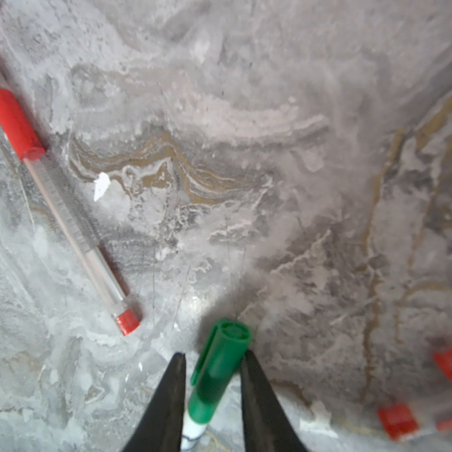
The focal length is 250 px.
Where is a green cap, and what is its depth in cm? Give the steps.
Location: (231, 336)
Edges: (190, 417), (238, 322)
Span in pixels = √((238 - 190)² + (417 - 322)²) = 106 px
Real span ≈ 4.0 cm
Depth = focal length · real span / span in pixels = 250 · 4.0 / 106 = 9.4 cm
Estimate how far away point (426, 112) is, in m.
0.064
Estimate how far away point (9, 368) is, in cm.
16.0
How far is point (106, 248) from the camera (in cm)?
11.2
